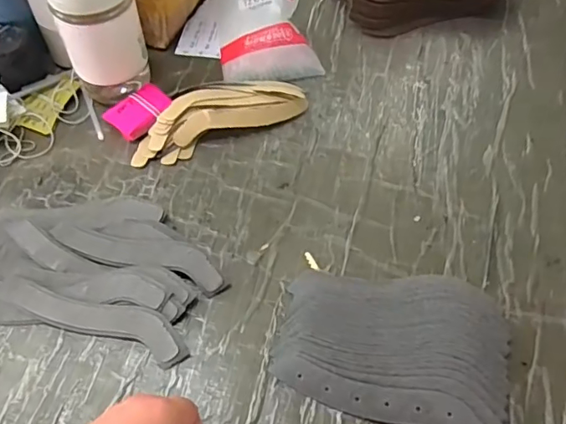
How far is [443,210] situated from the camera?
508 mm

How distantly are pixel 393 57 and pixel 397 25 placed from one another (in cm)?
5.2

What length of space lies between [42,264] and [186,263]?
0.128 meters

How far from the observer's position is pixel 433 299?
429 mm

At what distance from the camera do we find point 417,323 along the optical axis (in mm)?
414

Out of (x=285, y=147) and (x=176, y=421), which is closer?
(x=176, y=421)

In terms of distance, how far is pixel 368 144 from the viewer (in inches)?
21.72

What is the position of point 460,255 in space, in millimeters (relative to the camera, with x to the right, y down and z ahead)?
(161, 40, 478)

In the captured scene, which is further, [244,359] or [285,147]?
[285,147]

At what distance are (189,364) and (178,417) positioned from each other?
0.303ft

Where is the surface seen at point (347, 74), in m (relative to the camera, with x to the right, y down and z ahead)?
(0.075, -0.162, 0.615)

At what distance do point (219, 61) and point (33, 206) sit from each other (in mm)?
276

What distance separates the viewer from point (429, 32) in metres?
0.663

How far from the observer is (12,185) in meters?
0.505

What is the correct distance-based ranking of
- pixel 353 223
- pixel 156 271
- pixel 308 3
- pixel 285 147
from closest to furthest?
pixel 156 271 < pixel 353 223 < pixel 285 147 < pixel 308 3

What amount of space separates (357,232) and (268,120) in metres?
0.163

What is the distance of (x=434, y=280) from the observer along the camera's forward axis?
45.1 centimetres

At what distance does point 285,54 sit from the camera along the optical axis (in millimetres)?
603

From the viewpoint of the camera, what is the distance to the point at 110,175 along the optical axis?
0.520 meters

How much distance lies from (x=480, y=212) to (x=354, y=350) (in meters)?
0.202

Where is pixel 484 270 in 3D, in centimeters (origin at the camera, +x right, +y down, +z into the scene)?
(17.9, 5.3, 46.8)

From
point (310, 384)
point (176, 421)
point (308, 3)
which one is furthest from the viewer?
point (308, 3)
